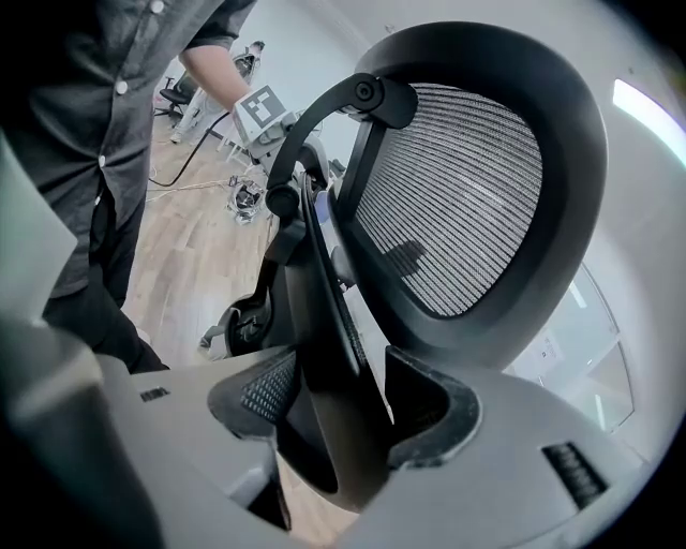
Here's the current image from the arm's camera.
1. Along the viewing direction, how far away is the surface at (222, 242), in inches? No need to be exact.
41in
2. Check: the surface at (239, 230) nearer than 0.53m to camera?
no
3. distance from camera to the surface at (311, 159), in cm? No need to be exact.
26cm
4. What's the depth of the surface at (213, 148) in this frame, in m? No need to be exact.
1.50m
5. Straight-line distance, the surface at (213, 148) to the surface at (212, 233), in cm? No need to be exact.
165cm
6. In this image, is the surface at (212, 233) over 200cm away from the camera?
no
